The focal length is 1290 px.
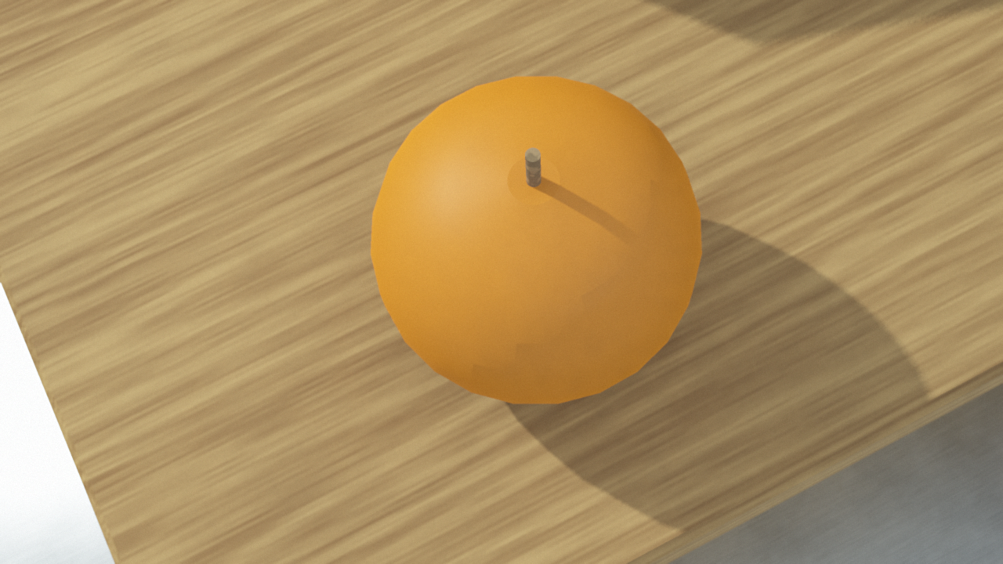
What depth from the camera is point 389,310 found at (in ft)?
0.77

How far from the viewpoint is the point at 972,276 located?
0.27 meters

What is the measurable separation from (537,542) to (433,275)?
0.211 ft

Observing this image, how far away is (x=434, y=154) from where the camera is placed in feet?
0.73

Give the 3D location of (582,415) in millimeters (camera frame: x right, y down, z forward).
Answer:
(16, 27, 259)

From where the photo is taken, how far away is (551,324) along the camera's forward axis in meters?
0.21

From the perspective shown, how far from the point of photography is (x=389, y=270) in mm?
227

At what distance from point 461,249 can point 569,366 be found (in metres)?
0.03

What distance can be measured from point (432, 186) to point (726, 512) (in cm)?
8.9

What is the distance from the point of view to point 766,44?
0.934 feet

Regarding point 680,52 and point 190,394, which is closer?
point 190,394

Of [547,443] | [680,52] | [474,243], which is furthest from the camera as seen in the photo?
[680,52]

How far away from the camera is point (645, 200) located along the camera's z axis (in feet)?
0.71

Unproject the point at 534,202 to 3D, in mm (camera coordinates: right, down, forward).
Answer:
(6, -13, 213)

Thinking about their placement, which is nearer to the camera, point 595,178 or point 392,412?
point 595,178

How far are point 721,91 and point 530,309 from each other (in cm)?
9.2

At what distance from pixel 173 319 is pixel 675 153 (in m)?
0.11

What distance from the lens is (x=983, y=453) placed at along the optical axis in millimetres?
978

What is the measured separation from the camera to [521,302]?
0.21m

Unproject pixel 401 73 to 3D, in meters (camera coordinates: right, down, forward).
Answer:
(-0.022, -0.046, 0.286)

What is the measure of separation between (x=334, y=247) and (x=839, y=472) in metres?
0.78

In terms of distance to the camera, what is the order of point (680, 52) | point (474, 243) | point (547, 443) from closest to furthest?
point (474, 243), point (547, 443), point (680, 52)
